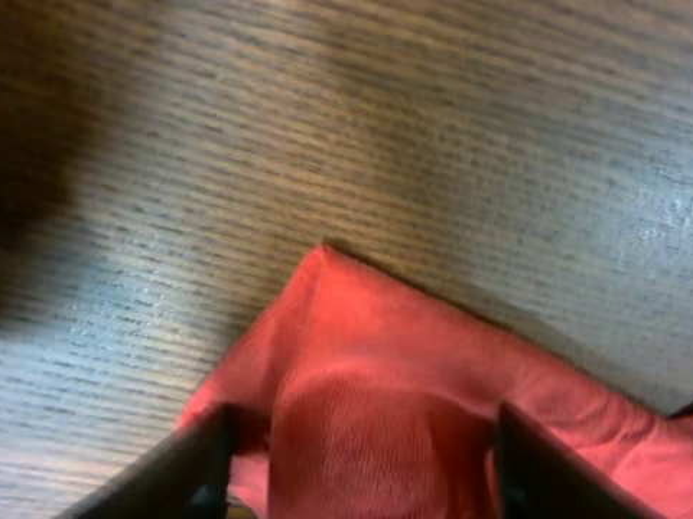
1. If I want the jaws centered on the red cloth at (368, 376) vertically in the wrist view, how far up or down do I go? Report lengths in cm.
Up: 1.3 cm
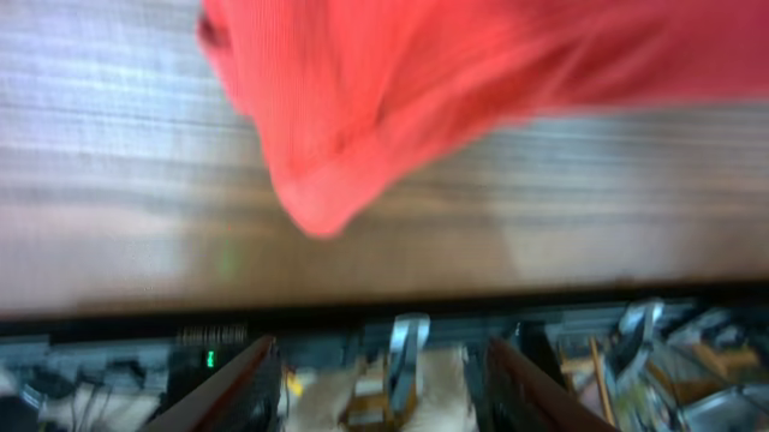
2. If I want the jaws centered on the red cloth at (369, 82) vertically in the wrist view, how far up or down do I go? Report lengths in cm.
Up: 5.3 cm
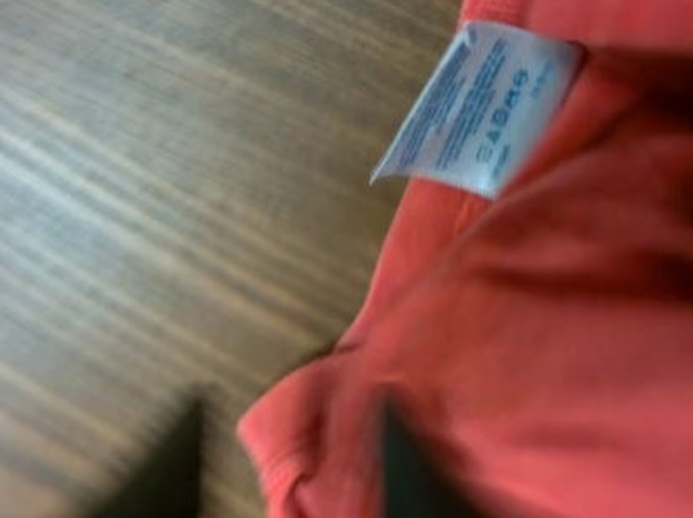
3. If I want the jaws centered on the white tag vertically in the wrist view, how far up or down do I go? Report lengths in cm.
Up: 4.7 cm
